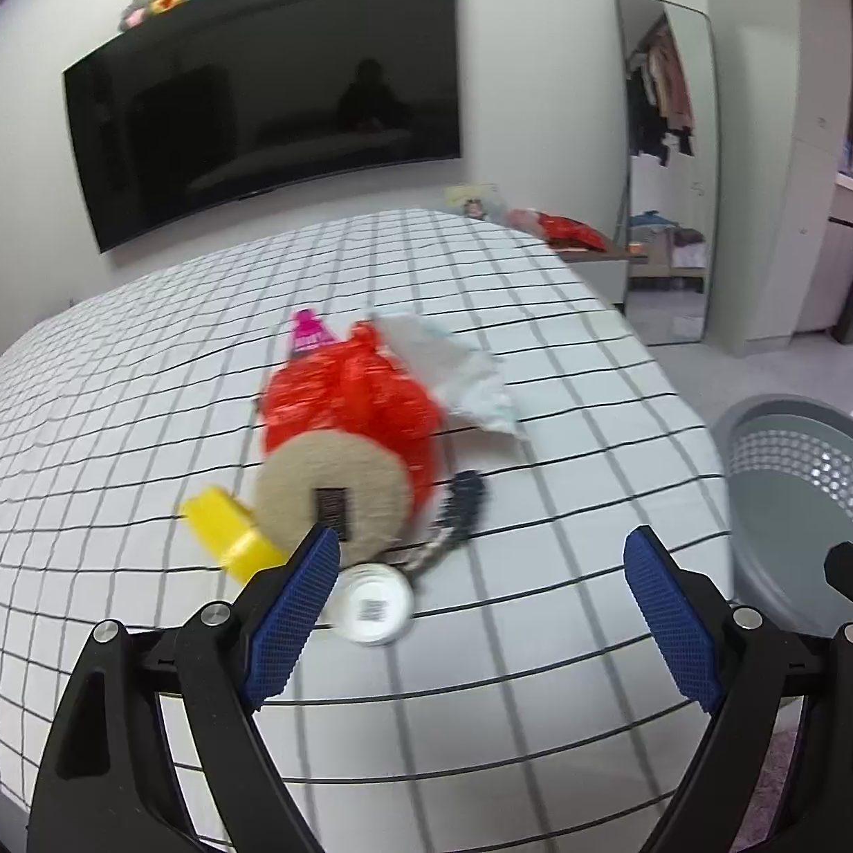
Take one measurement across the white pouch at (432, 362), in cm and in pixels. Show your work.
True span ≈ 8.5 cm
Endpoints: (375, 327), (517, 414)
Apparent span = √((517 − 375)² + (414 − 327)²) = 167 px
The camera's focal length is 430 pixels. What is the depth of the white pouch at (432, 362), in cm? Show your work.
Depth = focal length × true span ÷ apparent span = 430 × 8.5 ÷ 167 = 21.9 cm
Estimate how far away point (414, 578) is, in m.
0.197
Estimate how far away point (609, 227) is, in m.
1.550
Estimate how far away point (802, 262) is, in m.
1.314
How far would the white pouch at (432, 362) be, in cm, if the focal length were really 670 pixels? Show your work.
Depth = focal length × true span ÷ apparent span = 670 × 8.5 ÷ 167 = 34.1 cm
